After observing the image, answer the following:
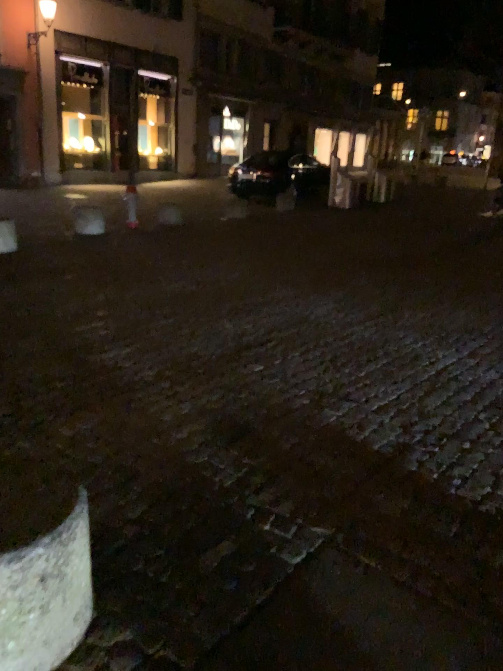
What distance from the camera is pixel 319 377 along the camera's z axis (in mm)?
3498

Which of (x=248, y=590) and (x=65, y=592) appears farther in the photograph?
(x=248, y=590)

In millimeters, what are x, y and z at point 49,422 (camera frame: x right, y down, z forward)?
(-988, 462, 2770)

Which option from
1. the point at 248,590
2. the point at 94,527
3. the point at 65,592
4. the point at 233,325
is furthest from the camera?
the point at 233,325

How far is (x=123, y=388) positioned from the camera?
3.23 m

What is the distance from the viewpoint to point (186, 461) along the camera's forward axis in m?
2.52

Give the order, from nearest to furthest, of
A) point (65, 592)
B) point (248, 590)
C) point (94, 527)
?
1. point (65, 592)
2. point (248, 590)
3. point (94, 527)

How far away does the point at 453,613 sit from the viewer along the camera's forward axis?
69.1 inches

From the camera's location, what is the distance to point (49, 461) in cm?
194

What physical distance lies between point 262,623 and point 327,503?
2.19 feet

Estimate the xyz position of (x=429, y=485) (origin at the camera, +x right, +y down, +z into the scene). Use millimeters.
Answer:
(771, 674, 2420)

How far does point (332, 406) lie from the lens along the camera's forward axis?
10.2ft

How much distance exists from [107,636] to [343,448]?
141 centimetres

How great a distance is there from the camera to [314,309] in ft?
16.1

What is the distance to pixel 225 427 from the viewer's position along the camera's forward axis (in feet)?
9.36

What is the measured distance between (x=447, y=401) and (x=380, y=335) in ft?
3.74

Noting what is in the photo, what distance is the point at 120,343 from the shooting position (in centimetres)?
394

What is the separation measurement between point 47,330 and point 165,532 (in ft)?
8.22

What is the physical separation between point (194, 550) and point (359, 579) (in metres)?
0.57

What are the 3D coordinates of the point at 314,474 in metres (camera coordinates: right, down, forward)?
(0.28, 0.64, 2.46)

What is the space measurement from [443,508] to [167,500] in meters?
1.11
